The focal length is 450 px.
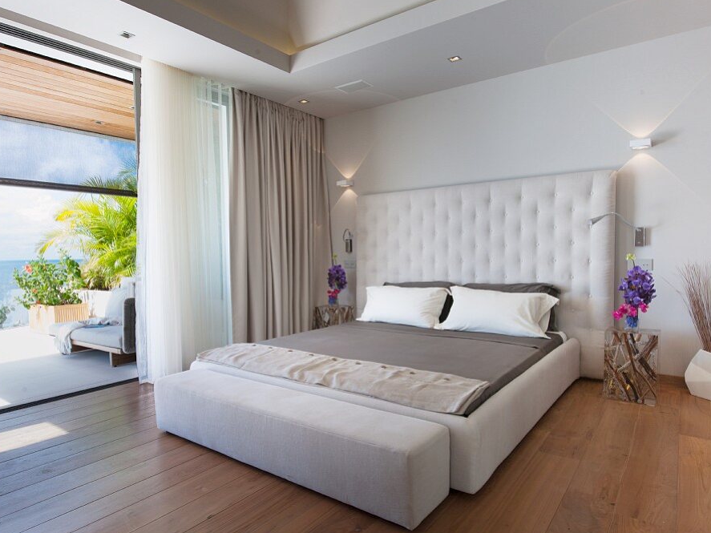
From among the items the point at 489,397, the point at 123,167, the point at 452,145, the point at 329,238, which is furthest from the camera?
the point at 123,167

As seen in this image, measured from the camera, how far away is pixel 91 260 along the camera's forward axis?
21.3 feet

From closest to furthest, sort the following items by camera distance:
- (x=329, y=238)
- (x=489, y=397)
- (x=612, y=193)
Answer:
(x=489, y=397) < (x=612, y=193) < (x=329, y=238)

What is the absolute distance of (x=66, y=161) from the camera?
5.36 metres

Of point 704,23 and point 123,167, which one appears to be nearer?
point 704,23

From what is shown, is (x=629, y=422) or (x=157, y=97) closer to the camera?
(x=629, y=422)

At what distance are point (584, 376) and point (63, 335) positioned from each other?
199 inches

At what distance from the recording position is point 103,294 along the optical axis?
5545 millimetres

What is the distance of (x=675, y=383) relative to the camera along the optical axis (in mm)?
3221

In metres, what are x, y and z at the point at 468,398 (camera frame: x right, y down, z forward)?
(0.49, 0.57, 1.93)

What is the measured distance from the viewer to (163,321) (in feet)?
11.6

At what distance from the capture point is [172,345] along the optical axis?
141 inches

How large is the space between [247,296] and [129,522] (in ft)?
8.36

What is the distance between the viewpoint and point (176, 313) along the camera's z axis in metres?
3.61

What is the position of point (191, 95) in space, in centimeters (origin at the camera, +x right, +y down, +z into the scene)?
(-135, -140, 372)

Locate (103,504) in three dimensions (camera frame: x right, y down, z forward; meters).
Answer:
(-1.05, 0.99, 1.84)

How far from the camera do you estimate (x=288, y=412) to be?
200cm

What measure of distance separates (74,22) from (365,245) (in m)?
2.90

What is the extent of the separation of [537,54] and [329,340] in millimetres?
2640

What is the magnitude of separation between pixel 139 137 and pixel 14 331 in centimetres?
437

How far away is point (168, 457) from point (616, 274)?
3277 millimetres

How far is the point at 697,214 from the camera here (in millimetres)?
3119
